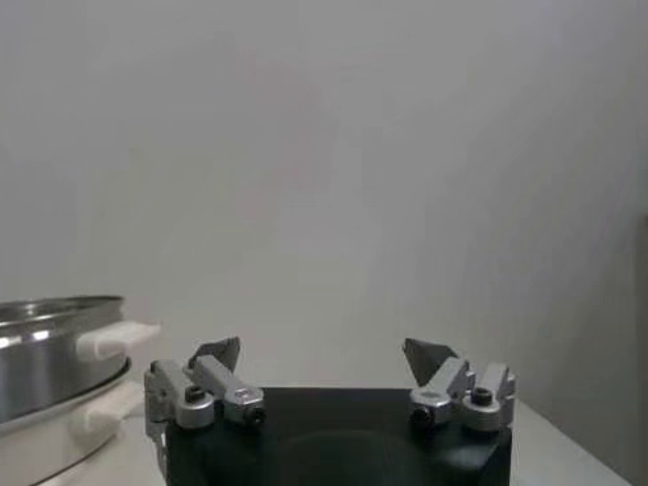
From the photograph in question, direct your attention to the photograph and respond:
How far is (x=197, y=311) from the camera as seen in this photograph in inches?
27.99

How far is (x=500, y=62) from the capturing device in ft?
2.319

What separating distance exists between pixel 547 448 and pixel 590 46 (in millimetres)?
609

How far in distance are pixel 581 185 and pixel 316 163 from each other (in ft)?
1.417

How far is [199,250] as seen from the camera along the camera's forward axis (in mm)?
710

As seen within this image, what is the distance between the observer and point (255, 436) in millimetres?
136

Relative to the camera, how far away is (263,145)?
2.317ft

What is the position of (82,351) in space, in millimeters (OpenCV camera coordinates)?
(-206, 93, 356)

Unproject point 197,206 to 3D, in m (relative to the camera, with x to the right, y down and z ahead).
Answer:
(-0.211, -0.060, 0.710)

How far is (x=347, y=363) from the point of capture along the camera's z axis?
71.5 centimetres

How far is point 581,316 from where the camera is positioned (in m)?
0.725

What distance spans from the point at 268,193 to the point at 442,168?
286 millimetres

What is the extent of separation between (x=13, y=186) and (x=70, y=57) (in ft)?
0.790

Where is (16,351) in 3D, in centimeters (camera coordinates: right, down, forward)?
(-23.3, 8.3, 31.4)

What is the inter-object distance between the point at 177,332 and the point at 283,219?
0.846ft

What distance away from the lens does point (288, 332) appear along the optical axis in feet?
2.338

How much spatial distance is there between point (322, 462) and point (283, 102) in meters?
0.654

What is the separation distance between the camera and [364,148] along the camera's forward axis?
708 millimetres
